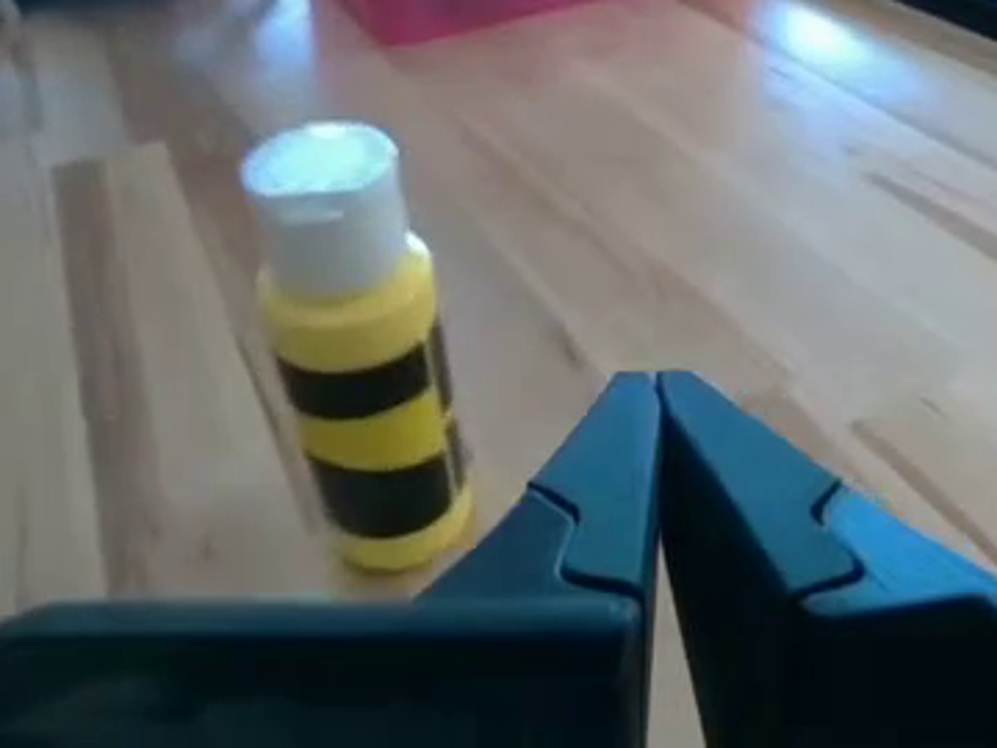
Query: Determine the physical width of the bottle seen at x=347, y=281. Measure in centimeters. Format: JSON
Result: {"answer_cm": 3.1}
Query: Along the viewing direction, how far away is the bottle seen at x=347, y=281? Measure in centimeters. Format: JSON
Result: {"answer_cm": 15.9}
